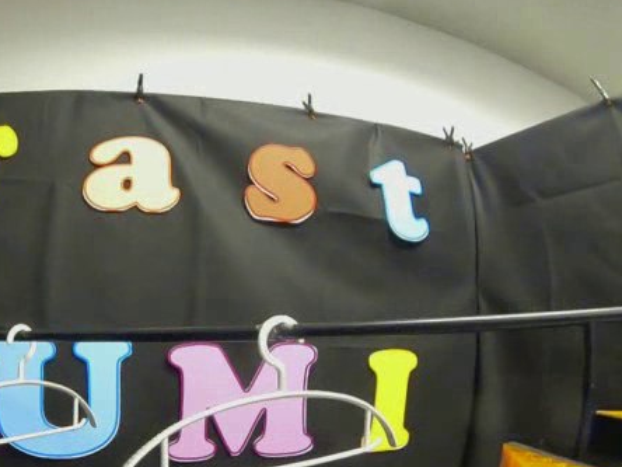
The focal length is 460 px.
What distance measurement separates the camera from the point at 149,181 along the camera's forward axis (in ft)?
3.470

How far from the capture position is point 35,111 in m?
0.993

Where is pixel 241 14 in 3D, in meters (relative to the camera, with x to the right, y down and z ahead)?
(-0.171, -0.972, 1.561)

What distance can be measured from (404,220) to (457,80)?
0.970 metres

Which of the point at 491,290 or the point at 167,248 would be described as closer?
the point at 167,248

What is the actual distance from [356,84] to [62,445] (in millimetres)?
1572

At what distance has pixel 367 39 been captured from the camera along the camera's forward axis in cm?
173.0

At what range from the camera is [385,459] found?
3.518ft

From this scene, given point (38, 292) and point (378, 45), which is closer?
point (38, 292)

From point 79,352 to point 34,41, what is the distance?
47.72 inches

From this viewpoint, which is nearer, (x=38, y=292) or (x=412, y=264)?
(x=38, y=292)

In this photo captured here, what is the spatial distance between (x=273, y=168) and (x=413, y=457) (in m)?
0.980

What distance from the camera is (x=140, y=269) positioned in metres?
0.969

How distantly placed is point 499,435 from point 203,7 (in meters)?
1.901

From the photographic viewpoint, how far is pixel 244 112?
125.3 centimetres

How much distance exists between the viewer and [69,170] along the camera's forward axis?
975 millimetres

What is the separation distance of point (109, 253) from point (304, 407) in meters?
0.625

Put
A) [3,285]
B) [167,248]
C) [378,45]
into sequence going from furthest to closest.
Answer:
[378,45] → [167,248] → [3,285]

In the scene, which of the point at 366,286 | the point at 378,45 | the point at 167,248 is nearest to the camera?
the point at 167,248

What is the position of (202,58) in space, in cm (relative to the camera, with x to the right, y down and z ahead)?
(-30.3, -67.9, 138.8)

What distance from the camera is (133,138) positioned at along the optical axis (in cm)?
107.9

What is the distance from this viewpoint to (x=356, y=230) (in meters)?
1.262

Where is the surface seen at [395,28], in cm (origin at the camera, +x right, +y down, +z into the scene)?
(47.9, -104.9, 184.3)
